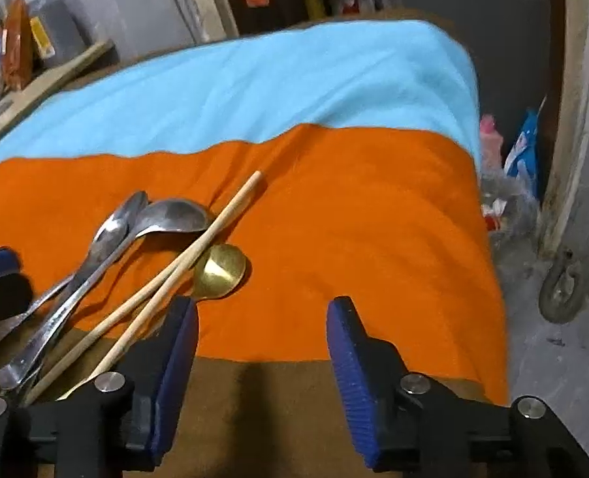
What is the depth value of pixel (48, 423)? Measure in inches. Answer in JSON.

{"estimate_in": 2.6}

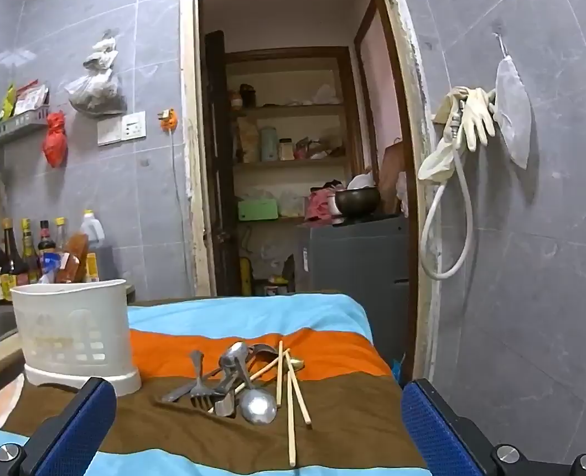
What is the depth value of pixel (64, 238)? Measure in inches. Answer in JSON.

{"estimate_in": 37.7}

